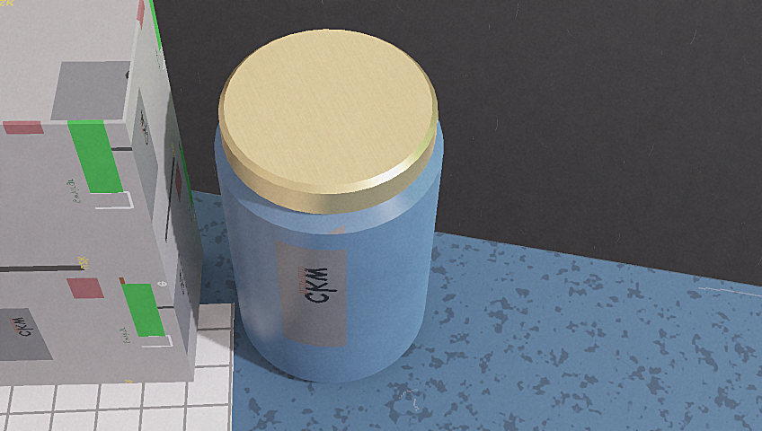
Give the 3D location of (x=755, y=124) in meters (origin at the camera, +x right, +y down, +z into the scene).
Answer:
(0.264, -0.064, 0.731)

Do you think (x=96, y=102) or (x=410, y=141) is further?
(x=410, y=141)

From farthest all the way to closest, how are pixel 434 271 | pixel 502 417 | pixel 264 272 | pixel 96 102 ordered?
pixel 434 271, pixel 502 417, pixel 264 272, pixel 96 102

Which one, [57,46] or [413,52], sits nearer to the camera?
[57,46]

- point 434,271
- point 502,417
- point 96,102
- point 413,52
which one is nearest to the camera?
point 96,102

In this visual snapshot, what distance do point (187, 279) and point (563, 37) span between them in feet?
1.230

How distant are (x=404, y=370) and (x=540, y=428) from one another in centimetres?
6.2

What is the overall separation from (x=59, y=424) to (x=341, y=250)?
15.5 centimetres

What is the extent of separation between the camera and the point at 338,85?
1.165ft

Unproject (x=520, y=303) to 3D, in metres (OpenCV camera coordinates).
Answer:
(0.063, 0.039, 0.463)

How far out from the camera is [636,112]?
743mm

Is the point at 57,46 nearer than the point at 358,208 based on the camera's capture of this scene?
Yes

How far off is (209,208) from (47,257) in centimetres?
14.1

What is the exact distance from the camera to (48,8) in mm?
325

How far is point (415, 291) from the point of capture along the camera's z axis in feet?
1.332

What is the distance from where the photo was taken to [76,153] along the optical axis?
1.015 ft

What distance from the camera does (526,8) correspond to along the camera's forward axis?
0.685 m

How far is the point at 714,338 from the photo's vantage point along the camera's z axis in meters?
0.455

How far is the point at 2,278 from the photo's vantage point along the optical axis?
1.192 feet

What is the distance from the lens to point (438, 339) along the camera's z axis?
0.451 m

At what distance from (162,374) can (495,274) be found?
154 mm

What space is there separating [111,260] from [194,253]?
0.281 ft

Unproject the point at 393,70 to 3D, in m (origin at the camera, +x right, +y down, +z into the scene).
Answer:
(0.004, -0.050, 0.360)
